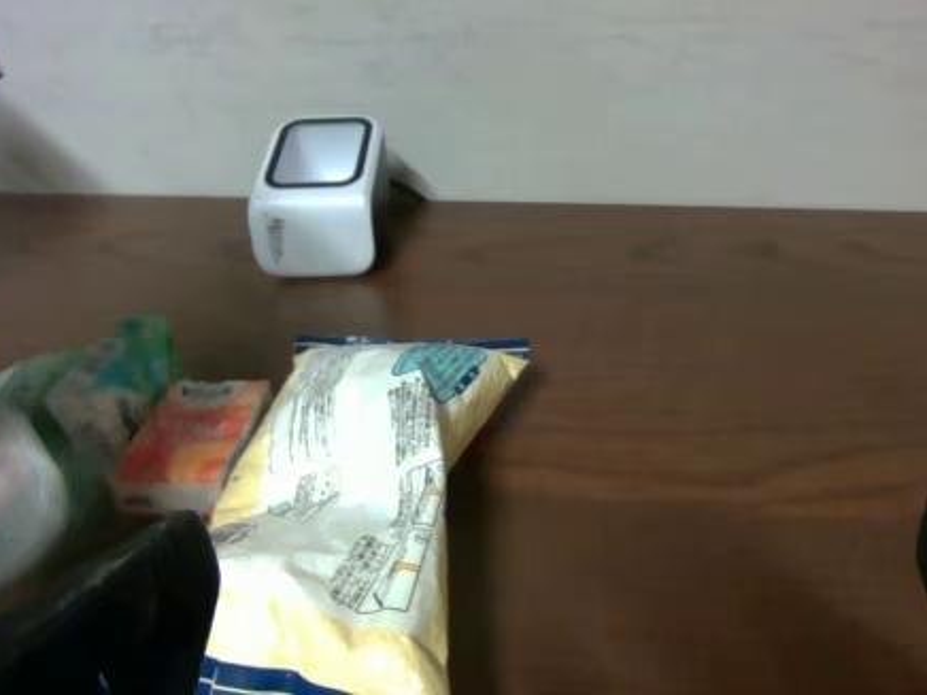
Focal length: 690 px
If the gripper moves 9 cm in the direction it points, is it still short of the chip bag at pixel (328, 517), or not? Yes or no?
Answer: yes
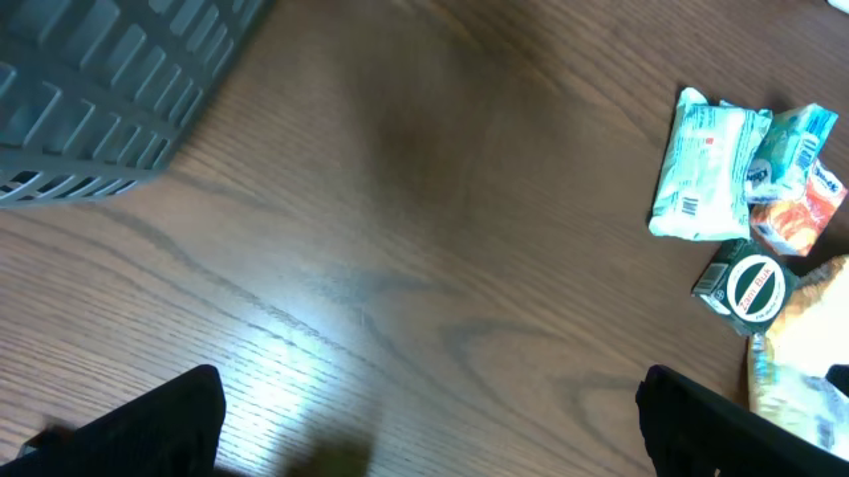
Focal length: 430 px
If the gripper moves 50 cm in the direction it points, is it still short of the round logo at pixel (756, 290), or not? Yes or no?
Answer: no
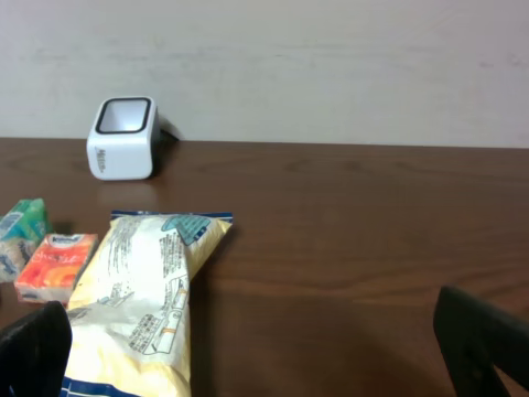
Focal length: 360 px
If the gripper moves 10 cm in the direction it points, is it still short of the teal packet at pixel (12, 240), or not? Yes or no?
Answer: yes
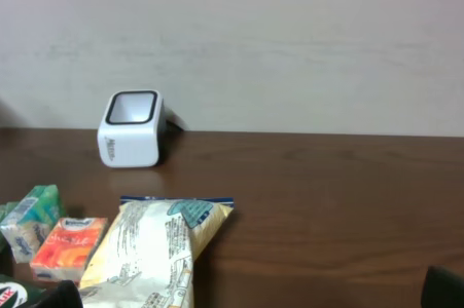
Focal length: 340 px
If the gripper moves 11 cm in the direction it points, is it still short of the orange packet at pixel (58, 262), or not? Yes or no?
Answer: yes
